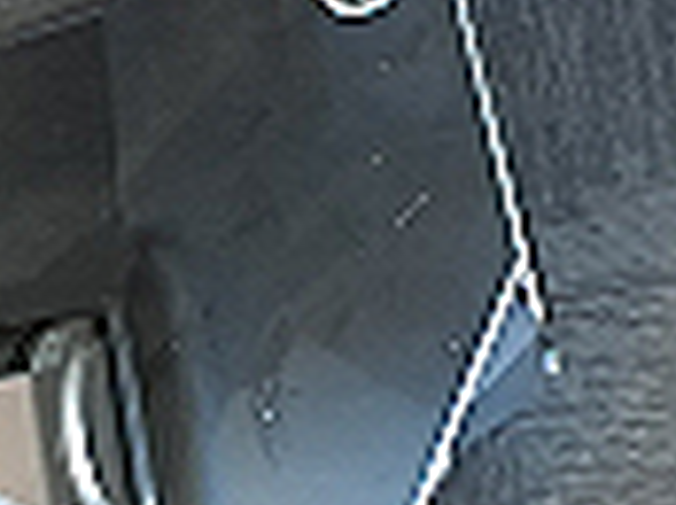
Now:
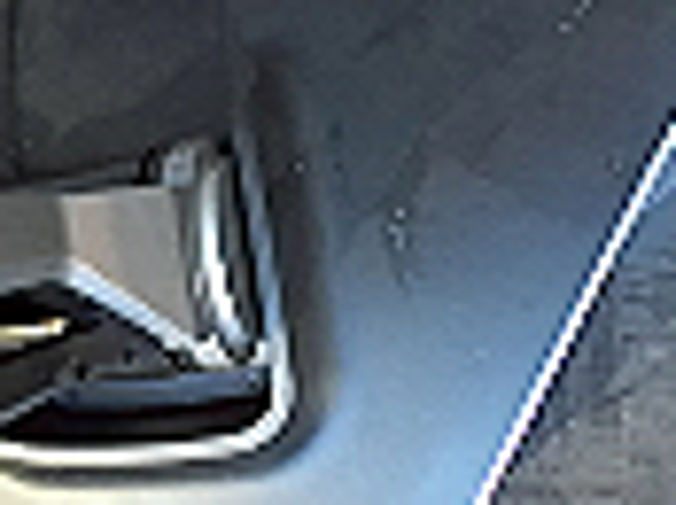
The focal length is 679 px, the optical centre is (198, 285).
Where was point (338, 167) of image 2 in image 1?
[210, 343]
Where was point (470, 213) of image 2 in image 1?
[328, 388]
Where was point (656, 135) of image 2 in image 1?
[484, 320]
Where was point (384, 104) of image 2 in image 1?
[250, 287]
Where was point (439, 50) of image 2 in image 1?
[295, 240]
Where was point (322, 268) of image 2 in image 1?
[198, 438]
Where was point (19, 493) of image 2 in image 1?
out of view
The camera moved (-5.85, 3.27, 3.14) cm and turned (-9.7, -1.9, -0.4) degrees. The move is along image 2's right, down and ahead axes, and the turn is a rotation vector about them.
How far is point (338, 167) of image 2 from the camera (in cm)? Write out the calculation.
Same point in image 1: (210, 343)
Lens distortion: small
Corrected for the turn = (210, 343) rotated by (9.7, 1.9, 0.4) degrees = (233, 228)
Shift in x = 233 - 338 = -105 px
Pixels from centre = 233 - 198 = 35 px
Depth = (focal length × move right - pixels from centre × move ahead) / shift = (679 × (-5.85) - 35 × 3.14) / (-105) = (-3972.15 - 109.9) / (-105) = -4082.05 / (-105) = 38.9 cm
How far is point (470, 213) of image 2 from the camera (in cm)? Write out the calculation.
Same point in image 1: (328, 388)
Lens distortion: small
Corrected for the turn = (328, 388) rotated by (9.7, 1.9, 0.4) degrees = (350, 274)
Shift in x = 350 - 470 = -120 px
Pixels from centre = 350 - 198 = 152 px
Depth = (focal length × move right - pixels from centre × move ahead) / shift = (679 × (-5.85) - 152 × 3.14) / (-120) = (-3972.15 - 477.28) / (-120) = -4449.43 / (-120) = 37.1 cm
